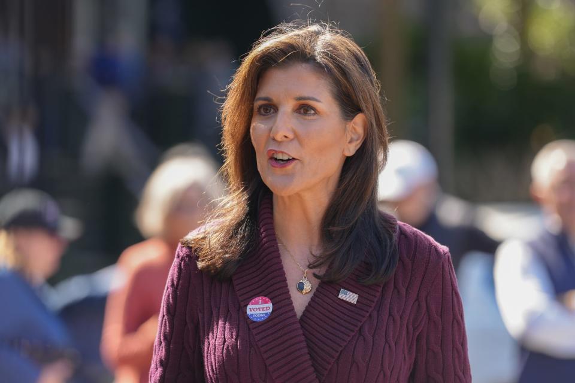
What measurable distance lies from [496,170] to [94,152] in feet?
64.8

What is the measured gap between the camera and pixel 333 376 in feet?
15.5

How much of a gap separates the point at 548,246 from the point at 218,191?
1770 mm

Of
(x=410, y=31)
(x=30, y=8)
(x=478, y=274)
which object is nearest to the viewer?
(x=478, y=274)

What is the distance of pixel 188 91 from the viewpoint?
26469 mm

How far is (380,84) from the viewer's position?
216 inches

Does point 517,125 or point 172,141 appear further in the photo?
point 517,125

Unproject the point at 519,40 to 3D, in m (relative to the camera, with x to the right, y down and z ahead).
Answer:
(5.70, -3.70, 44.56)

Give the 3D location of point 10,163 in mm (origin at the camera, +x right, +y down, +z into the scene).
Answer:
(-2317, -238, 15172)

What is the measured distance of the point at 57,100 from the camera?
19937mm

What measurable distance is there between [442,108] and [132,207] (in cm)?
357

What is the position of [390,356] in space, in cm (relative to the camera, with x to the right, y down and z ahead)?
(27, 43, 475)

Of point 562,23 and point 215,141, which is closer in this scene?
point 215,141

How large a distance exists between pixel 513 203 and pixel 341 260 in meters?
33.6

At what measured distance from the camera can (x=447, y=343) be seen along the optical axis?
4.91 meters

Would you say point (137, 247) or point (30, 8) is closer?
point (137, 247)

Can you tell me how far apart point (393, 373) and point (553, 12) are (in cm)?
4710

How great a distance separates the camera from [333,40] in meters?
5.10

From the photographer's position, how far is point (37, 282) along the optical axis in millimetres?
9656

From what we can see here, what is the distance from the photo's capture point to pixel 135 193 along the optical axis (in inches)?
798

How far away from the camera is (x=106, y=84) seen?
23156 mm

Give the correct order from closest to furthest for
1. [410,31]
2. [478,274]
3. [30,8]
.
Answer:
[478,274] < [30,8] < [410,31]

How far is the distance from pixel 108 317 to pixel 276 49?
456cm
